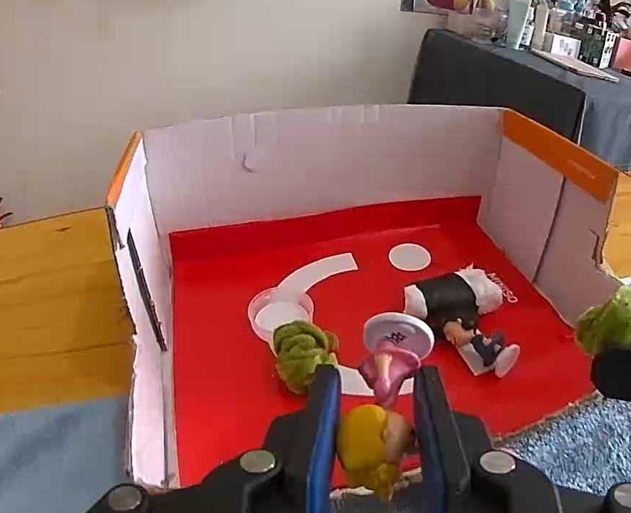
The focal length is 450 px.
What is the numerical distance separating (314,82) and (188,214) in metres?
1.023

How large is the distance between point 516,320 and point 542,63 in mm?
926

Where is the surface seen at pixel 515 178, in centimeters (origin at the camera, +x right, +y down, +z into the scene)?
(15.1, -6.1, 31.1)

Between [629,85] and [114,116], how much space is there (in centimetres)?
141.2

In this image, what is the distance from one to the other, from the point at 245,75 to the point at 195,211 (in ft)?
3.216

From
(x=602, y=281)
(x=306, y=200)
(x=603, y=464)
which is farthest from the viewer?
(x=306, y=200)

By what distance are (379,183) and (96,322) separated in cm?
23.0

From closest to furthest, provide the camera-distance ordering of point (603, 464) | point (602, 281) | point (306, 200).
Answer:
point (603, 464), point (602, 281), point (306, 200)

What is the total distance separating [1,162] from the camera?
106.1 centimetres

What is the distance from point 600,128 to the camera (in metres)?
0.766

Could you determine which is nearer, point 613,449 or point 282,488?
point 282,488

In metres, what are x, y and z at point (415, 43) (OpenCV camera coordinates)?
(0.289, -0.658, 1.229)

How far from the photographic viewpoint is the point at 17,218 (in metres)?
1.162

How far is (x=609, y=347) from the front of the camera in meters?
0.131

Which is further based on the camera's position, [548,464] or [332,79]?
[332,79]

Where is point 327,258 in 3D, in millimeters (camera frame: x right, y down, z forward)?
(8, 1, 325)

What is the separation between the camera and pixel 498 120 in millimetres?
312

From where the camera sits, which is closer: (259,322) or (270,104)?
(259,322)

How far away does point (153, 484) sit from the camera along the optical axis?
154 mm

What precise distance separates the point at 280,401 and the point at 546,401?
0.483 feet

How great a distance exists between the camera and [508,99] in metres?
0.934

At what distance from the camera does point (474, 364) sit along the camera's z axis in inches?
9.33

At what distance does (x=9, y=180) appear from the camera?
109.6 cm
